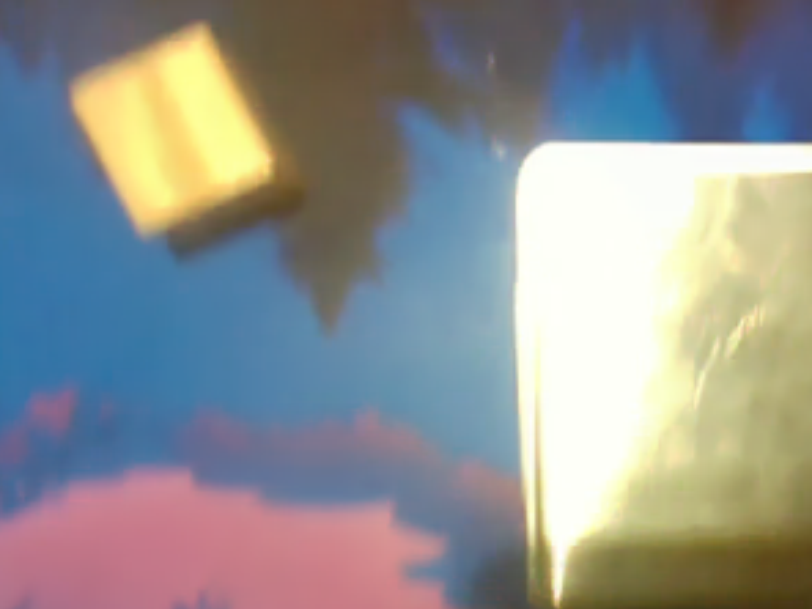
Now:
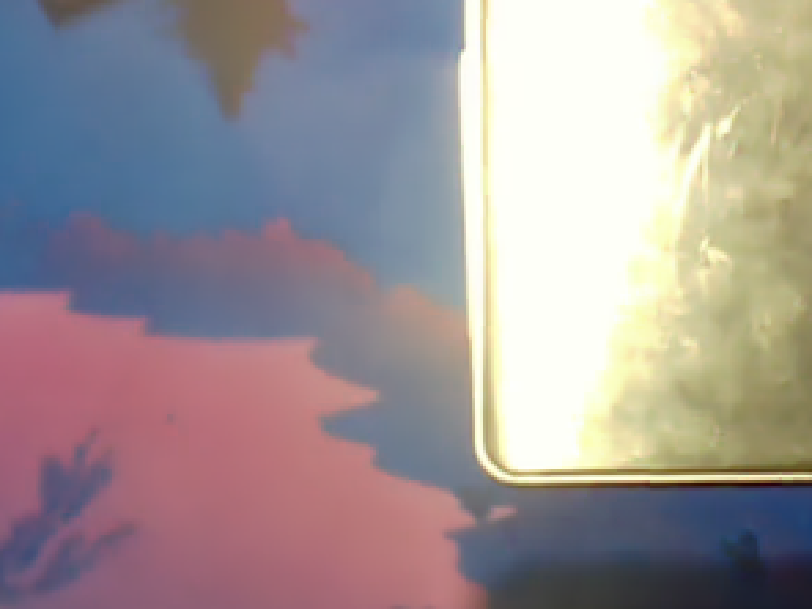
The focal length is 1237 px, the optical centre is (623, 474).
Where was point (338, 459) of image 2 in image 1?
[413, 600]
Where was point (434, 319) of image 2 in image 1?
[491, 486]
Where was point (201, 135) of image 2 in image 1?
[300, 340]
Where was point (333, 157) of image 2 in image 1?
[408, 356]
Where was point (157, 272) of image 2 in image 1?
[264, 452]
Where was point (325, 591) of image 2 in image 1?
out of view
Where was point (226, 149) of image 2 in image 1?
[320, 351]
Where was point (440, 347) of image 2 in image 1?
[496, 508]
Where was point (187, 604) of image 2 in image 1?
out of view
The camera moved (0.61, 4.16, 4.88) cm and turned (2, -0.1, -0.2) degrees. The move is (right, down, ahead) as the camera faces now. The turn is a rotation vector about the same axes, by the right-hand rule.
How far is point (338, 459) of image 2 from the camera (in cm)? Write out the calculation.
Match in image 1: (413, 600)
Lens distortion: small
With the camera's turn undone = (413, 600) rotated by (-2, 0.1, 0.2) degrees = (414, 643)
Shift in y = 643 - 459 = 184 px
Pixels from centre = 643 - 474 = 169 px
Depth = (focal length * move down - pixels from centre * move ahead) / shift = (1237 * 4.16 - 169 * 4.88) / 184 = (5145.92 - 824.72) / 184 = 4321.2 / 184 = 23.5 cm
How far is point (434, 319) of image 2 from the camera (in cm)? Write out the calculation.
Match in image 1: (491, 486)
Lens distortion: small
With the camera's turn undone = (491, 486) rotated by (-2, 0.1, 0.2) degrees = (493, 529)
Shift in y = 529 - 319 = 210 px
Pixels from centre = 529 - 474 = 55 px
Depth = (focal length * move down - pixels from centre * move ahead) / shift = (1237 * 4.16 - 55 * 4.88) / 210 = (5145.92 - 268.4) / 210 = 4877.52 / 210 = 23.2 cm
